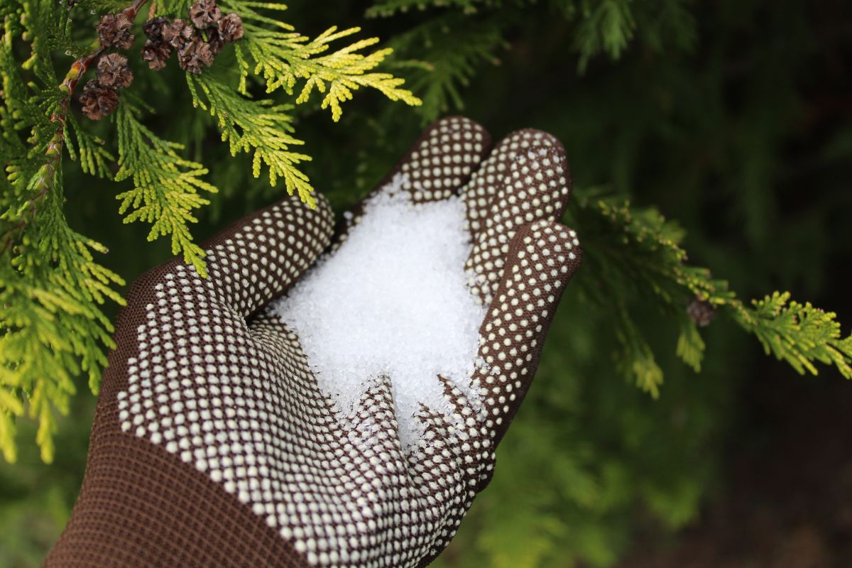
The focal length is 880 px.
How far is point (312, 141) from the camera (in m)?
0.40
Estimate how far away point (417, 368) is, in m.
0.33
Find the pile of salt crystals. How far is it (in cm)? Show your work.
Location: (391, 308)
Endpoints: (345, 421), (409, 196)
Span in the image = sqrt((409 - 345)**2 + (421 - 196)**2) = 234 px
Actual span ~ 9.2 cm
Distance from the camera = focal length * actual span / span in the image = 880 * 9.2 / 234 = 34.6 cm
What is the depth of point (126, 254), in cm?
46.8
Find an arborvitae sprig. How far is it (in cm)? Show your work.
Location: (159, 184)
Endpoints: (120, 105), (204, 275)
Span in the image = sqrt((204 - 120)**2 + (275 - 105)**2) = 190 px
Actual span ~ 6.3 cm
Distance from the camera = focal length * actual span / span in the image = 880 * 6.3 / 190 = 29.2 cm
